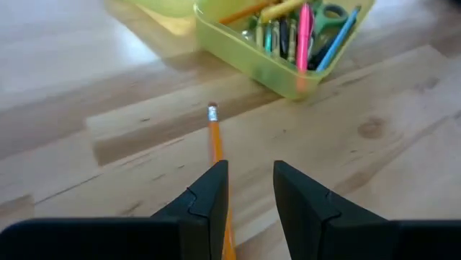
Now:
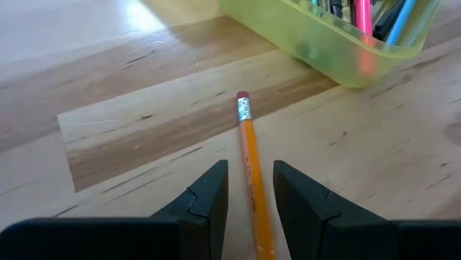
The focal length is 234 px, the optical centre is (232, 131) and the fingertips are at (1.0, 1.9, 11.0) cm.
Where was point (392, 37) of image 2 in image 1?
[324, 64]
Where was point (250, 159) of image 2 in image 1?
[215, 148]
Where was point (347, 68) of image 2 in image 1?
[288, 87]
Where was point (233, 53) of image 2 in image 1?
[208, 75]
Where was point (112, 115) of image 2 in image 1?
[122, 119]
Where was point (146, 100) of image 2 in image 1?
[145, 108]
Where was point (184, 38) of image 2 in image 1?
[172, 66]
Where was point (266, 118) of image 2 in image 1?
[228, 120]
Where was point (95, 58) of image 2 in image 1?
[110, 80]
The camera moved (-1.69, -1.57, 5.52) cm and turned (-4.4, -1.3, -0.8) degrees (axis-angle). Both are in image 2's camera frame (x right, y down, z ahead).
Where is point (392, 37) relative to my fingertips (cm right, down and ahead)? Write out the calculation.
Same point in image 1: (324, 64)
Lens distortion: small
Corrected for the turn = (324, 64) rotated by (4.4, 1.3, 0.8) degrees = (334, 45)
Disparity in x = 334 - 392 = -58 px
Pixels from centre = 334 - 232 = 102 px
Depth = (focal length * move right - pixels from centre * move ahead) / disparity = (234 * (-1.69) - 102 * 5.52) / (-58) = (-395.46 - 563.04) / (-58) = -958.5 / (-58) = 16.5 cm
Right of the camera = (x - centre x) * depth / focal length = (392 - 232) * 16.5 / 234 = 11.3 cm
Down from the camera = (y - centre y) * depth / focal length = (37 - 131) * 16.5 / 234 = -6.6 cm
Offset = (right, down, depth) - fingertips = (11.3, -6.6, 16.5) - (1.0, 1.9, 11.0) = (10.3, -8.5, 5.5) cm
Between the fingers? no
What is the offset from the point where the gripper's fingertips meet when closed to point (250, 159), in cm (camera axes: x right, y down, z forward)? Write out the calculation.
Same point in image 1: (215, 148)
Lens distortion: small
Corrected for the turn = (215, 148) rotated by (4.4, 1.3, 0.8) degrees = (220, 130)
Disparity in x = 220 - 250 = -30 px
Pixels from centre = 220 - 232 = -12 px
Depth = (focal length * move right - pixels from centre * move ahead) / disparity = (234 * (-1.69) - (-12) * 5.52) / (-30) = (-395.46 - (-66.24)) / (-30) = -329.22 / (-30) = 11.0 cm
Right of the camera = (x - centre x) * depth / focal length = (250 - 232) * 11.0 / 234 = 0.8 cm
Down from the camera = (y - centre y) * depth / focal length = (159 - 131) * 11.0 / 234 = 1.3 cm
Offset = (right, down, depth) - fingertips = (0.8, 1.3, 11.0) - (1.0, 1.9, 11.0) = (-0.2, -0.6, 0.0) cm
Between the fingers? yes
